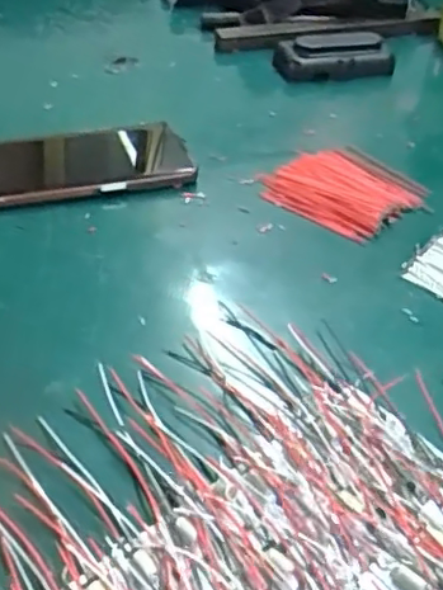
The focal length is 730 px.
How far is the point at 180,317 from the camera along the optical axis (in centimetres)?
42.0

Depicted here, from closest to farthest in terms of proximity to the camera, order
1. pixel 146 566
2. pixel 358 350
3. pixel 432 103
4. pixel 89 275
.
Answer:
pixel 146 566 < pixel 358 350 < pixel 89 275 < pixel 432 103

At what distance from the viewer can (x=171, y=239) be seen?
1.582 feet

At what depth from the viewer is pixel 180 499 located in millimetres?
328

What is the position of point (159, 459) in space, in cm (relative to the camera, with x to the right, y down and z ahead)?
(-2.9, 7.7, 34.0)

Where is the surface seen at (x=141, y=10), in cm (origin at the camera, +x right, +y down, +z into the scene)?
(-8.5, -30.3, 77.3)

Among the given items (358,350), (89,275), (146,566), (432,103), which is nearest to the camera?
(146,566)

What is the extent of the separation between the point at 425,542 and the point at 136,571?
0.123m

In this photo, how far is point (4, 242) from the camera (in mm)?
469

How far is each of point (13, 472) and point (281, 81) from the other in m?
0.453

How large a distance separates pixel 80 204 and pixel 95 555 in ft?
0.865

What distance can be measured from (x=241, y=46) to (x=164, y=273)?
0.332 metres

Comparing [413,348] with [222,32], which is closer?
[413,348]

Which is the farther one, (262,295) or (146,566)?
(262,295)

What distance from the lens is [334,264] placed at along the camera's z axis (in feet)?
1.525

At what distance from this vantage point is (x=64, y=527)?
0.313 metres

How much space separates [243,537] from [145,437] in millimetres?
66

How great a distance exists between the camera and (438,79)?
68.5 cm

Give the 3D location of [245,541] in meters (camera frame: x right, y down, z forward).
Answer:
(0.010, 0.107, 0.315)

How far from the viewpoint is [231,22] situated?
27.81 inches

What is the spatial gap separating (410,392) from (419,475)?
0.146 feet

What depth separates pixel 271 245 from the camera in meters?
0.481
